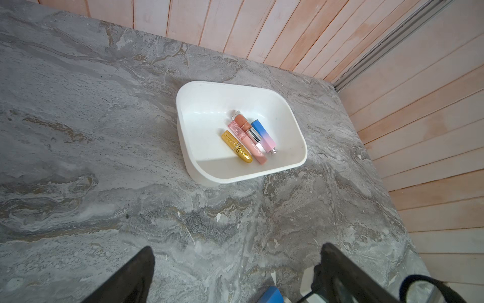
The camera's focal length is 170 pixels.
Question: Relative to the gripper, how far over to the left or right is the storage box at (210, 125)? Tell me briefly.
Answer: Something like 53 mm left.

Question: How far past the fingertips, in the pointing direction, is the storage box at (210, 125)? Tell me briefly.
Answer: About 257 mm.

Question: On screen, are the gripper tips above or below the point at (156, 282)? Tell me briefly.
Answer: In the picture, the gripper tips are above the point at (156, 282).

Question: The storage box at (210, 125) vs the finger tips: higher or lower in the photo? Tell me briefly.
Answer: The storage box at (210, 125) is higher in the photo.

